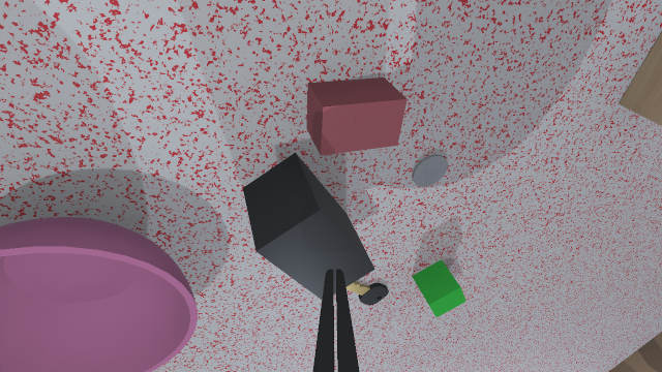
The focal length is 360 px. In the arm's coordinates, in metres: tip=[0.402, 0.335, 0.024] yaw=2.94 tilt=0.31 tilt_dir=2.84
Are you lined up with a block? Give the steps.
Block: at (303, 227)
Going straight down, the gripper lands at: (282, 143)
Offset right in the image: about -0.001 m
Offset up in the image: about -0.014 m
Image right, in the arm's axes = (cos(yaw), sin(yaw)) = (cos(2.94), sin(2.94)) = (-0.980, 0.200)
Image up, in the arm's axes = (-sin(yaw), cos(yaw)) = (-0.200, -0.980)
Move = offset right * image right + offset up * image up = -0.001 * (-0.980, 0.200) + (-0.014) * (-0.200, -0.980) = (0.004, 0.014) m
Goal = tip + move = (0.402, 0.335) + (0.004, 0.014) = (0.406, 0.349) m
Distance to move = sqrt(0.004^2 + 0.014^2) = 0.015 m
Lined up (within 0.02 m)? 0.015 < 0.02, so yes
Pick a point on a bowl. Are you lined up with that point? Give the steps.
Bowl: at (89, 299)
Going straight down, the gripper lands at: (282, 143)
Offset right in the image: about -0.107 m
Offset up in the image: about -0.068 m
Image right, in the arm's axes = (cos(yaw), sin(yaw)) = (cos(2.94), sin(2.94)) = (-0.980, 0.200)
Image up, in the arm's axes = (-sin(yaw), cos(yaw)) = (-0.200, -0.980)
Move = offset right * image right + offset up * image up = -0.107 * (-0.980, 0.200) + (-0.068) * (-0.200, -0.980) = (0.118, 0.045) m
Goal = tip + move = (0.402, 0.335) + (0.118, 0.045) = (0.520, 0.380) m
Distance to move = sqrt(0.118^2 + 0.045^2) = 0.126 m
Lined up (within 0.02 m)? 0.126 >= 0.02, so no
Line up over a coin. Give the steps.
Coin: at (429, 171)
Going straight down, the gripper lands at: (282, 143)
Offset right in the image: about 0.082 m
Offset up in the image: about -0.034 m
Image right, in the arm's axes = (cos(yaw), sin(yaw)) = (cos(2.94), sin(2.94)) = (-0.980, 0.200)
Image up, in the arm's axes = (-sin(yaw), cos(yaw)) = (-0.200, -0.980)
Move = offset right * image right + offset up * image up = 0.082 * (-0.980, 0.200) + (-0.034) * (-0.200, -0.980) = (-0.074, 0.050) m
Goal = tip + move = (0.402, 0.335) + (-0.074, 0.050) = (0.328, 0.385) m
Distance to move = sqrt((-0.074)^2 + 0.050^2) = 0.089 m
Lined up before moving (within 0.02 m)? 0.089 >= 0.02, so no
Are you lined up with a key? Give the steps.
Key: at (369, 291)
Going straight down, the gripper lands at: (282, 143)
Offset right in the image: about 0.051 m
Offset up in the image: about -0.138 m
Image right, in the arm's axes = (cos(yaw), sin(yaw)) = (cos(2.94), sin(2.94)) = (-0.980, 0.200)
Image up, in the arm's axes = (-sin(yaw), cos(yaw)) = (-0.200, -0.980)
Move = offset right * image right + offset up * image up = 0.051 * (-0.980, 0.200) + (-0.138) * (-0.200, -0.980) = (-0.022, 0.145) m
Goal = tip + move = (0.402, 0.335) + (-0.022, 0.145) = (0.380, 0.480) m
Distance to move = sqrt((-0.022)^2 + 0.145^2) = 0.147 m
Lined up (within 0.02 m)? 0.147 >= 0.02, so no
